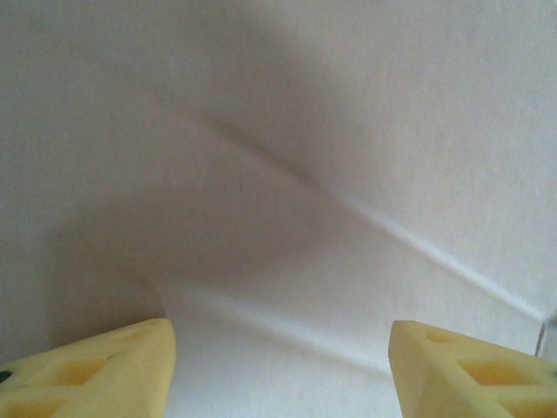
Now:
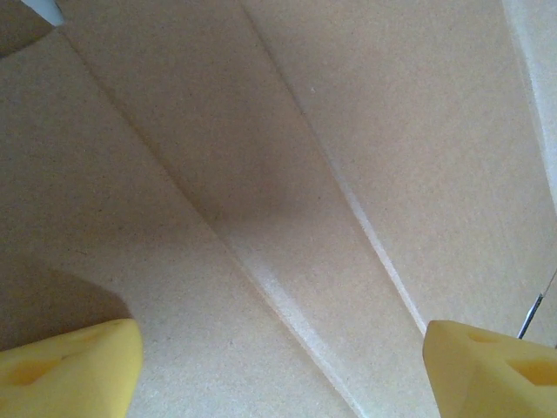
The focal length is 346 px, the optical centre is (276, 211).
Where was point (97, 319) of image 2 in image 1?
on the gripper
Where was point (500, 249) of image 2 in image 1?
out of view
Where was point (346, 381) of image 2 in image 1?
hidden
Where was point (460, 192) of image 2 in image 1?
out of view
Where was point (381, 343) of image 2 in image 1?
hidden
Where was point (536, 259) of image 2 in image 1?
out of view
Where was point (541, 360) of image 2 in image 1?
on the gripper
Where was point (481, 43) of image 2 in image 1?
out of view
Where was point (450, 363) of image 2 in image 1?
on the gripper
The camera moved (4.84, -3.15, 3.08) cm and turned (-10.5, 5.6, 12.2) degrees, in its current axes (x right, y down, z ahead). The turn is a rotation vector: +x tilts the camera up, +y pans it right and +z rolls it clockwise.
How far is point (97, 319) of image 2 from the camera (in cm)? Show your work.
In image 1: it moves with the camera, so can't triangulate
Depth by eye ~ 9.2 cm
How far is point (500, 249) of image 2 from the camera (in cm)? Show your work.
In image 1: out of view, so can't triangulate
Depth by eye ~ 21.2 cm
